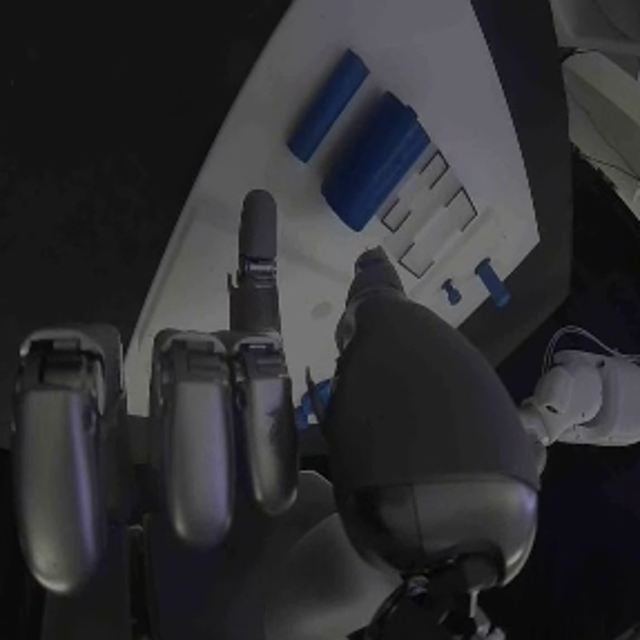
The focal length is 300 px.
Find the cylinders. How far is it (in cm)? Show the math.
Location: (364, 143)
Endpoints: (335, 210), (412, 109)
Apparent span = √((412 − 335)² + (210 − 109)²) = 127 px
Physical span ≈ 5.9 cm
Distance = focal length × physical span / apparent span = 300 × 5.9 / 127 = 13.9 cm
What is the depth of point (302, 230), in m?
0.191
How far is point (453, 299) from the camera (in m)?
0.277
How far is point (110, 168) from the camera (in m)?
0.129
